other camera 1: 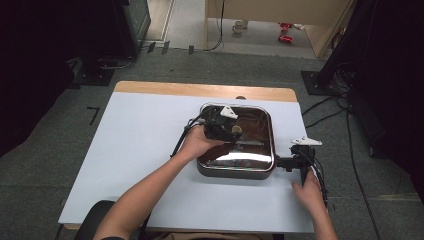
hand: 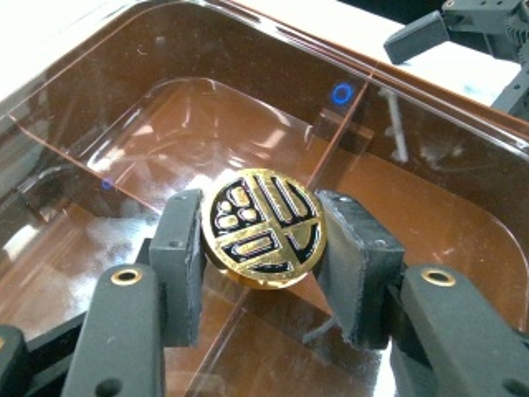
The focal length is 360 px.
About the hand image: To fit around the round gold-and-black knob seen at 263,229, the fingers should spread three centimetres.
